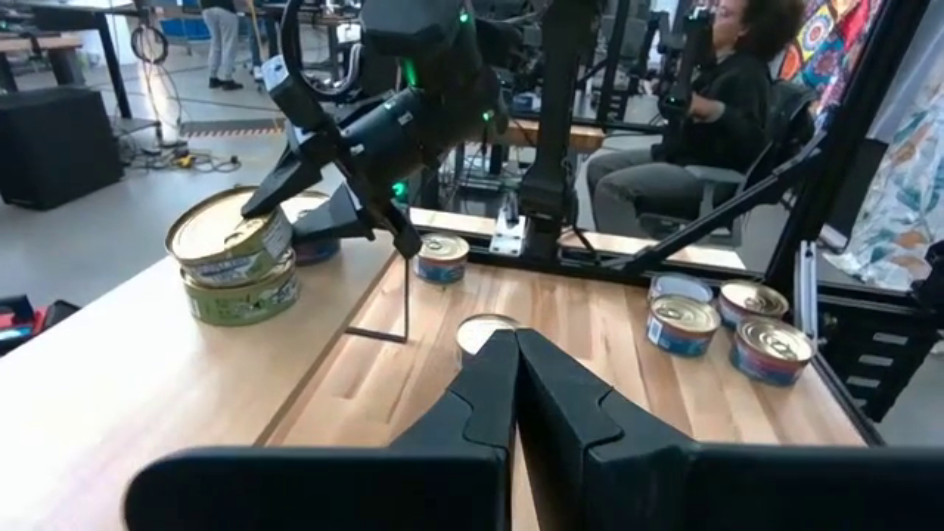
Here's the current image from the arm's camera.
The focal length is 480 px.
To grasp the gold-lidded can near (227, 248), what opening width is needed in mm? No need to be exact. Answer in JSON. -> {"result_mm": 68}
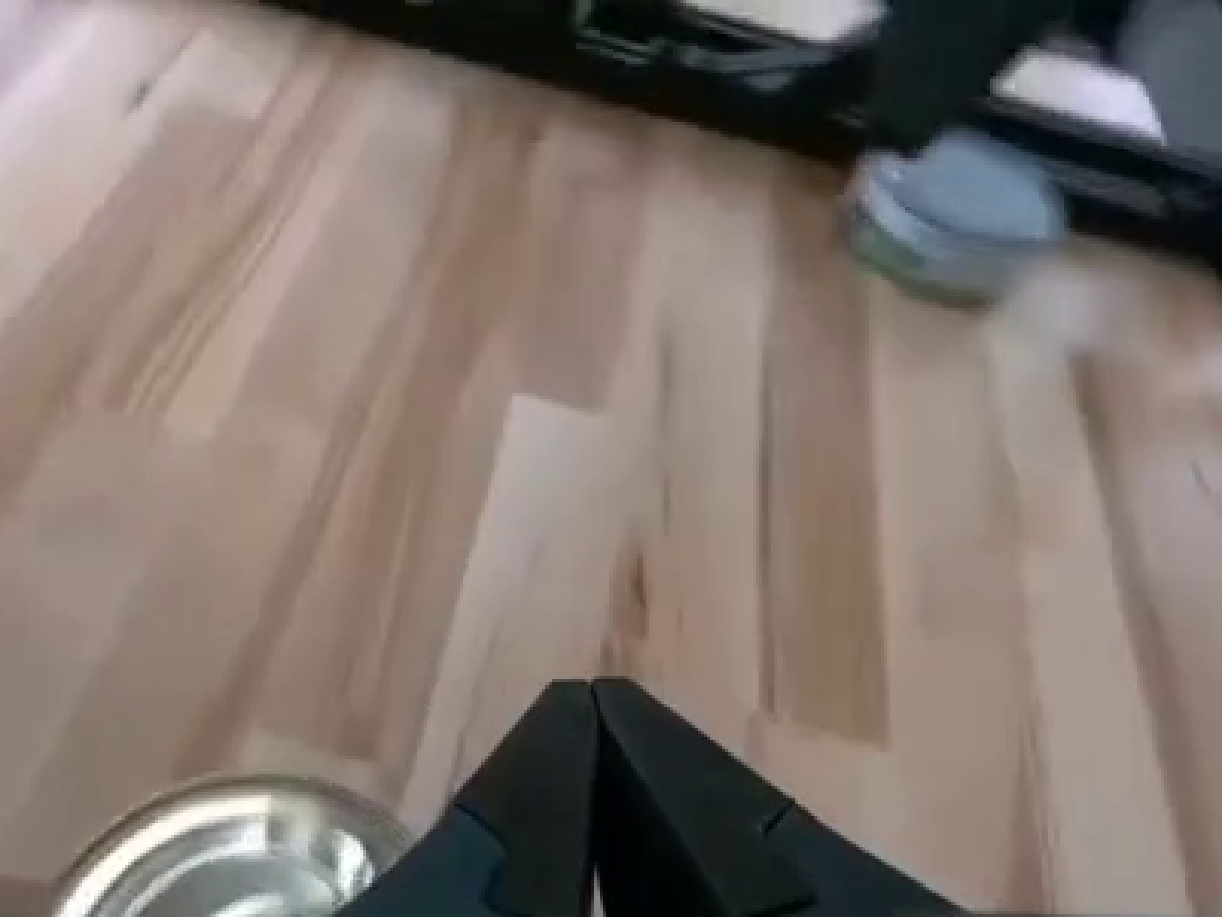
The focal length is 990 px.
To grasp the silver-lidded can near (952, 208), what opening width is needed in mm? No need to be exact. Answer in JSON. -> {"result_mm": 82}
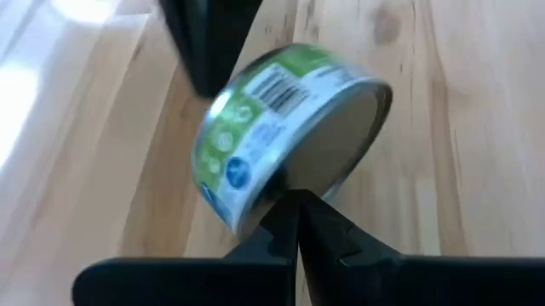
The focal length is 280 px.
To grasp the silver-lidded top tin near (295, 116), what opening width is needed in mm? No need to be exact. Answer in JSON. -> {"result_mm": 67}
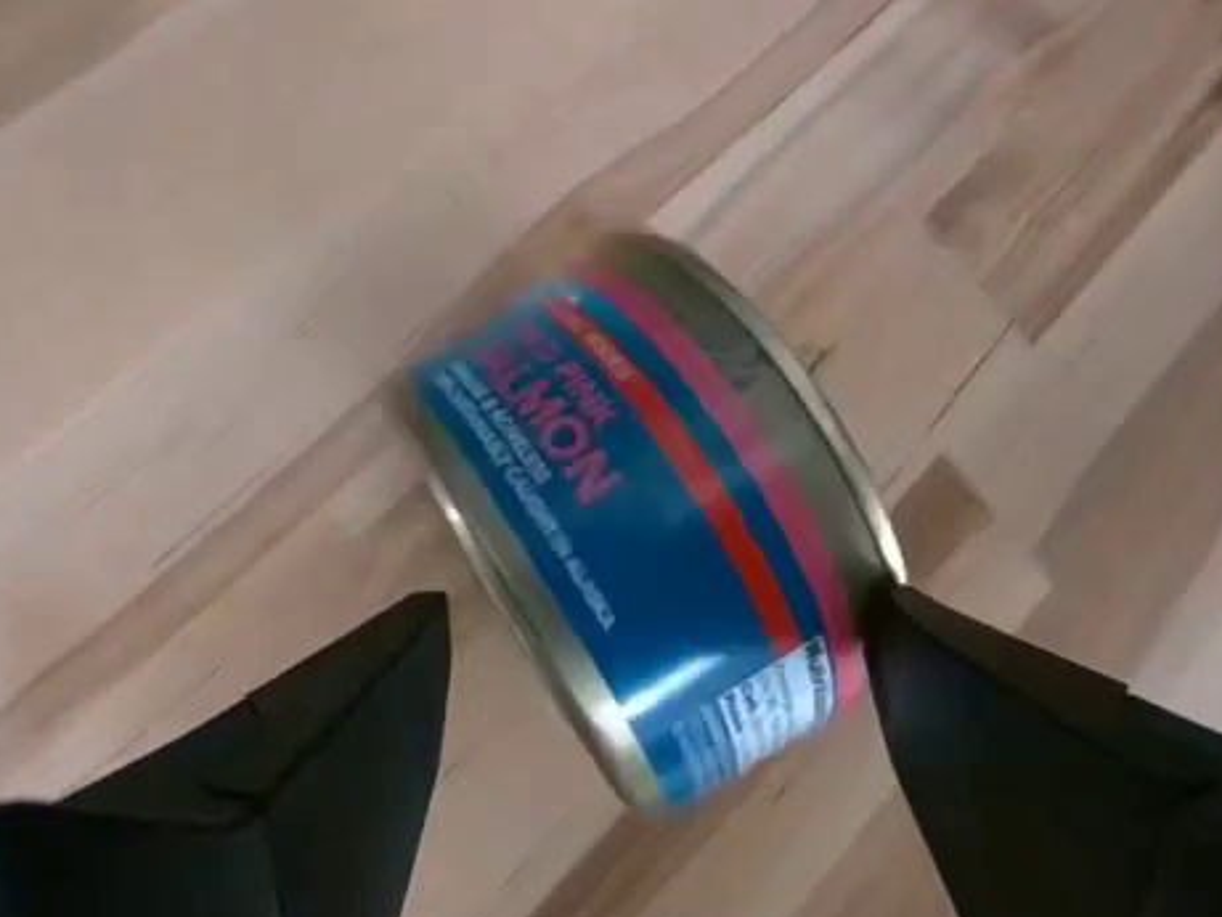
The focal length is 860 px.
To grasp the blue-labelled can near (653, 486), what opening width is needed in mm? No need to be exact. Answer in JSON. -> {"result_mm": 46}
